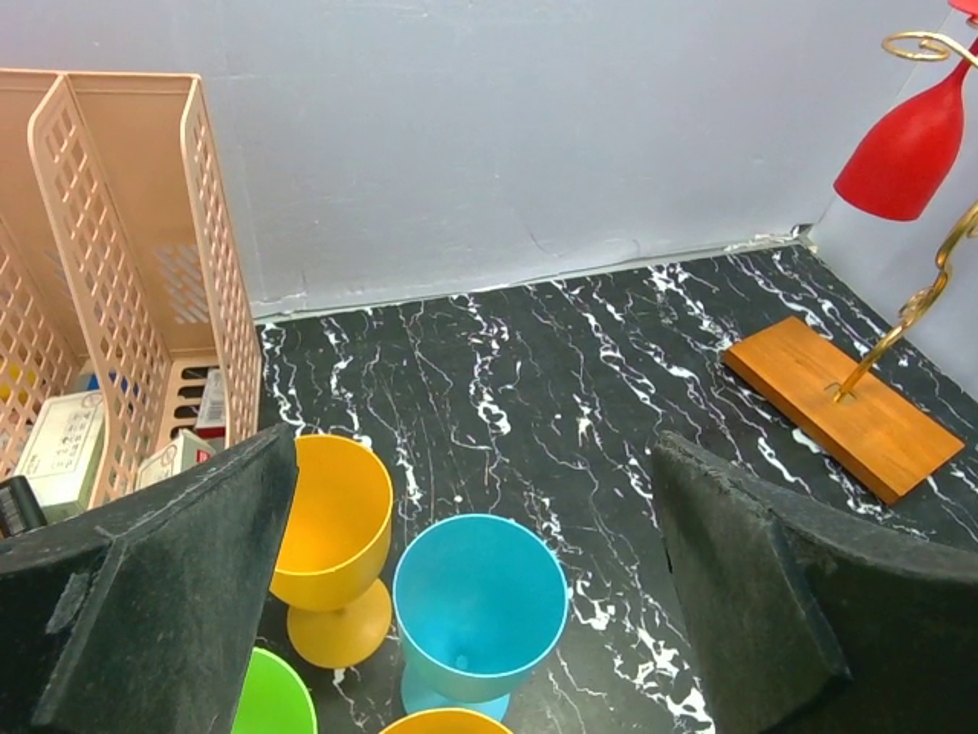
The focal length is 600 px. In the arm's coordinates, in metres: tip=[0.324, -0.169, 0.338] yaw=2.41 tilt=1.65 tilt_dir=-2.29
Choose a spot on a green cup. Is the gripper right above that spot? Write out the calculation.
Green cup: at (277, 704)
Where the gripper would land: (429, 672)
Error right in the image ≈ -0.068 m
Error up in the image ≈ -0.010 m
Image right, in the arm's axes = (cos(yaw), sin(yaw)) = (cos(2.41), sin(2.41)) = (-0.744, 0.668)
Image up, in the arm's axes = (-sin(yaw), cos(yaw)) = (-0.668, -0.744)
Move = error right × image right + error up × image up = -0.068 × (-0.744, 0.668) + (-0.010) × (-0.668, -0.744) = (0.057, -0.038) m
Goal = tip + move = (0.324, -0.169) + (0.057, -0.038) = (0.381, -0.207) m
Length of the move = √(0.057² + (-0.038)²) = 0.069 m
Lined up (within 0.02 m)? 0.069 ≥ 0.02, so no
